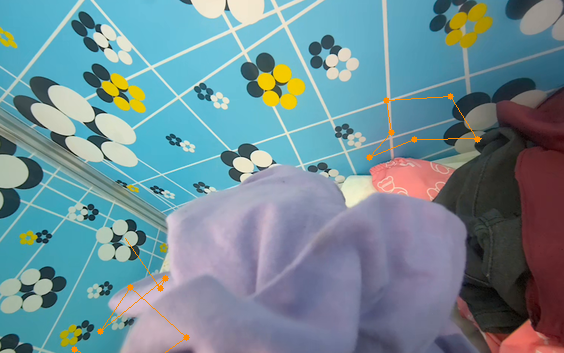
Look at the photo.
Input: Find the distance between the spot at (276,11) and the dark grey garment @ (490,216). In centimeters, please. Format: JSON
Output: {"answer_cm": 36.9}
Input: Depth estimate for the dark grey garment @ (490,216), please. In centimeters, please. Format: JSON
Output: {"answer_cm": 26.9}
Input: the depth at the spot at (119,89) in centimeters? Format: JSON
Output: {"answer_cm": 50.9}
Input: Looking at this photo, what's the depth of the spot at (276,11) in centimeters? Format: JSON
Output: {"answer_cm": 37.7}
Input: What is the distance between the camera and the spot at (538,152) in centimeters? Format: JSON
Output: {"answer_cm": 29.5}
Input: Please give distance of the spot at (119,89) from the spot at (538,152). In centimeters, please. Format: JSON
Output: {"answer_cm": 67.8}
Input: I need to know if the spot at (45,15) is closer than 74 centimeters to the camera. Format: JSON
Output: {"answer": true}
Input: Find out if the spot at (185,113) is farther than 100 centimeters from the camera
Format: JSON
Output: {"answer": false}
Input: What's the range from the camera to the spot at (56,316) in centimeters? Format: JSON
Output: {"answer_cm": 60.9}
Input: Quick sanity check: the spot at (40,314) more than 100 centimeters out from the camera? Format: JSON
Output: {"answer": false}
